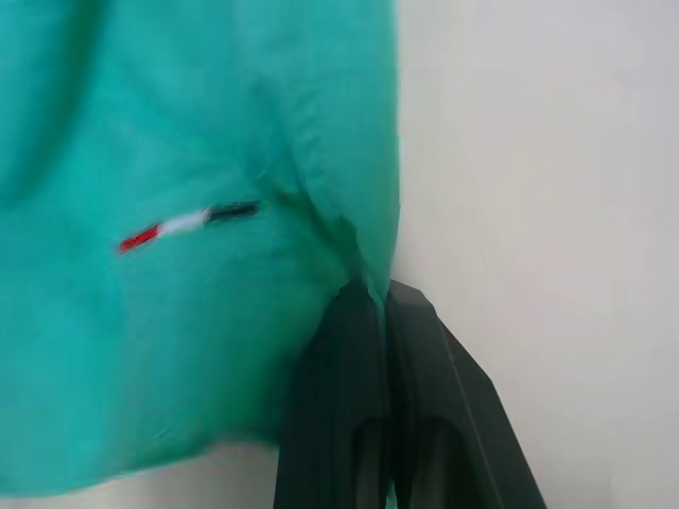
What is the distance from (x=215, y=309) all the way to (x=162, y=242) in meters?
0.020

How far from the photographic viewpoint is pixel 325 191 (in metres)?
0.086

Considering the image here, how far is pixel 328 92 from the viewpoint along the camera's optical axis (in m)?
0.086

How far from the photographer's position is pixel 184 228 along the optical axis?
0.093m

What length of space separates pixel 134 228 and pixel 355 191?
0.051 metres

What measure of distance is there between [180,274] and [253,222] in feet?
0.063

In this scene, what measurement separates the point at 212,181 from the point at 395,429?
0.065 meters

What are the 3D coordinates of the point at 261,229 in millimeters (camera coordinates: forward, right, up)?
(91, -16, 6)

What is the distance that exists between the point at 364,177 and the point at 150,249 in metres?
0.050

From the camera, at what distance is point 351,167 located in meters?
0.085

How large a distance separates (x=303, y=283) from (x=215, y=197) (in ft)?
0.092

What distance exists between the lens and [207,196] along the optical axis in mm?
94

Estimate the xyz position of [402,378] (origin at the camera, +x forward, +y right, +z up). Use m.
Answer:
(0.062, 0.010, -0.018)

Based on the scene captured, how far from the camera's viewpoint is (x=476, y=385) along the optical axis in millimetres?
77

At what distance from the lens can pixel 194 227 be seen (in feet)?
0.303

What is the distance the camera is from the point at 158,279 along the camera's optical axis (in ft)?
0.295

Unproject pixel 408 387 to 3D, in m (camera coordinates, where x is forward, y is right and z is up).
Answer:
(0.060, 0.011, -0.019)

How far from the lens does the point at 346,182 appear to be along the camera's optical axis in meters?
0.085
